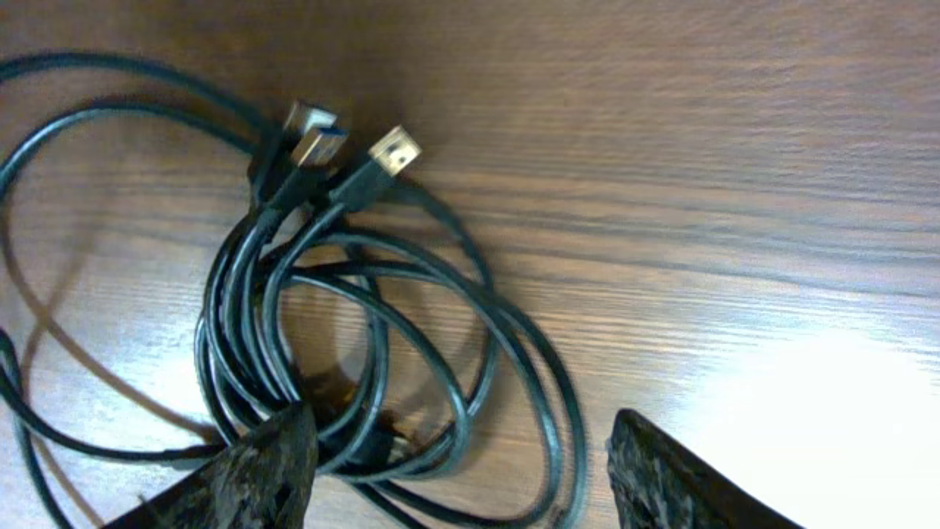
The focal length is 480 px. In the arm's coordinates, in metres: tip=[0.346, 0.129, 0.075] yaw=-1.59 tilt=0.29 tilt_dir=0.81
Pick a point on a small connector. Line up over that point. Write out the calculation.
Small connector: pixel (397, 149)
Going straight down, the gripper lands at: (517, 303)
Error right in the picture ~ -0.038 m
Error up in the picture ~ 0.056 m
Picture right, in the arm's axes = (cos(yaw), sin(yaw)) = (cos(-1.59), sin(-1.59)) = (-0.019, -1.000)
Picture up, in the arm's axes = (-sin(yaw), cos(yaw)) = (1.000, -0.019)
Move = error right * picture right + error up * picture up = -0.038 * (-0.019, -1.000) + 0.056 * (1.000, -0.019) = (0.057, 0.037) m
Target = tip + move = (0.346, 0.129) + (0.057, 0.037) = (0.403, 0.166) m
Distance to move = sqrt(0.057**2 + 0.037**2) = 0.068 m
Already lined up (within 0.02 m)? 0.068 >= 0.02, so no
